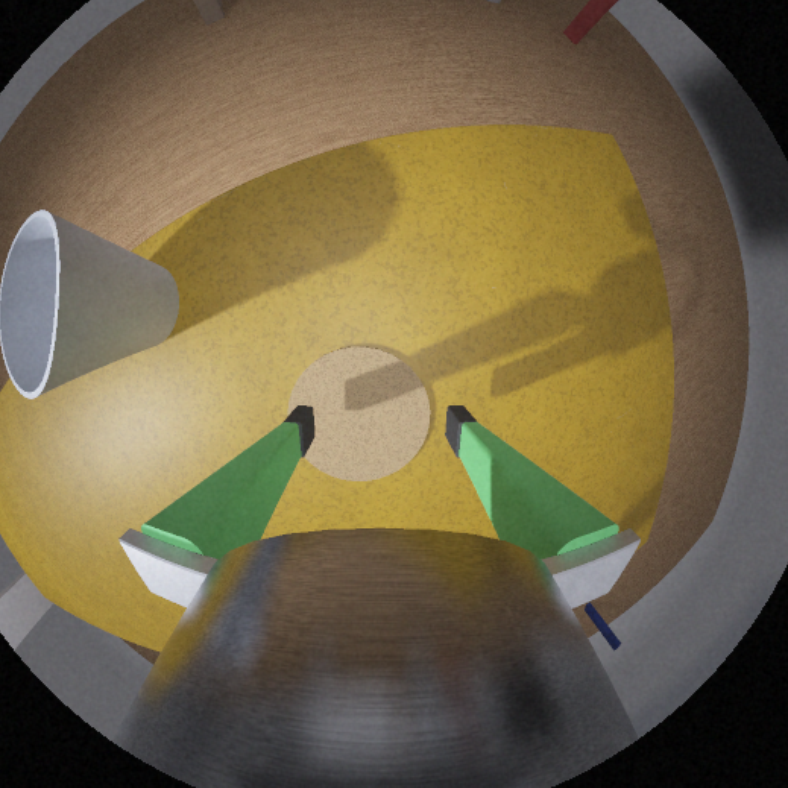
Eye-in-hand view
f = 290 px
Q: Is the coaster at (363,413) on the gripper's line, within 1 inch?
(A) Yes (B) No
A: (A)
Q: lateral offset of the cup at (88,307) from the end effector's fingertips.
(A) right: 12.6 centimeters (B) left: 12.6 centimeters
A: (B)
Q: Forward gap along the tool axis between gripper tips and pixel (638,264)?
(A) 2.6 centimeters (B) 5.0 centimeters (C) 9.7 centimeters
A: (B)
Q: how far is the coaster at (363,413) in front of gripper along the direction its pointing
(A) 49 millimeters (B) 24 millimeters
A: (B)
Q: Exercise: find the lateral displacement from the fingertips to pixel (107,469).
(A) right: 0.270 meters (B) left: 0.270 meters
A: (B)
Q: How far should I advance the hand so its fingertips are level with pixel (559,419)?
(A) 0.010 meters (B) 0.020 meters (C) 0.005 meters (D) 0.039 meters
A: (D)
